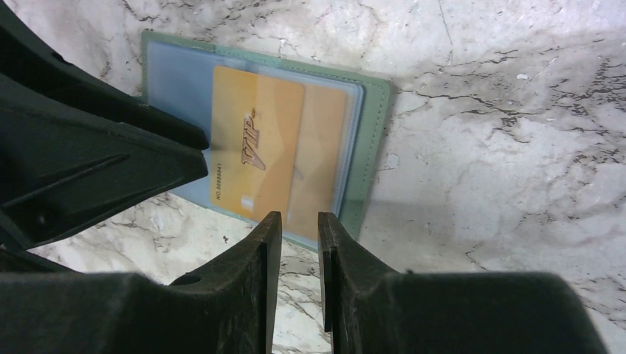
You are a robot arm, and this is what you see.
The spot at 579,122 is how far from the camera? Give it in cm. Roughly is fine. Just the number.

12

How far is the spot at 152,245 from where the picture was taken? Give it in cm. Roughly is fine. Just the number.

27

For this image, determine the depth of the spot at 237,294. Give it in cm. Roughly is fine. Just the number.

6

From the camera, how far is the spot at 461,23? Give it in cm. Roughly is fine. Just the number.

13

